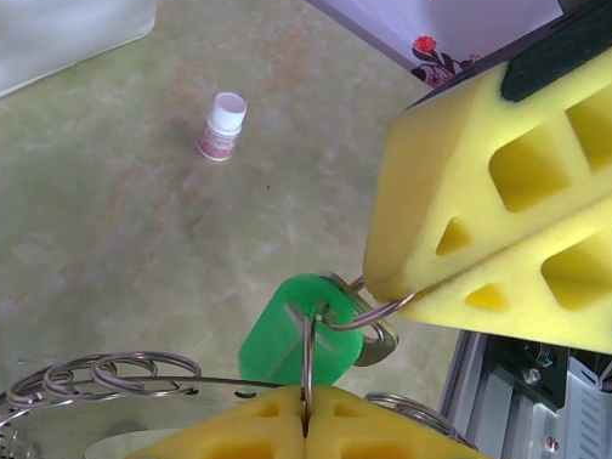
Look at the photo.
<question>is point column 544, row 44 further away than 10 cm from cam
(Y/N)</question>
<answer>N.</answer>
<question>What distance separates point column 497, row 18 from point column 304, row 442? In cm, please. Tell me briefly.</question>
<answer>Approximately 66.6 cm.</answer>
<question>Work out how much farther point column 585, row 370 lies from the camera than point column 55, row 293 does. In cm, please. Tell me briefly.</question>
<answer>About 14.7 cm.</answer>
<question>Work out how far point column 489, row 73 is from the camera's viewpoint. In cm, please. Tell me briefly.</question>
<answer>Close to 6.8 cm.</answer>
<question>Estimate the camera's range to point column 605, row 51. In cm, please. Tell me briefly.</question>
<answer>Close to 6.6 cm.</answer>
<question>How far is point column 497, row 18 from me, looking through this camera? In cm, please. Answer in a sentence.</question>
<answer>It's 61.1 cm away.</answer>
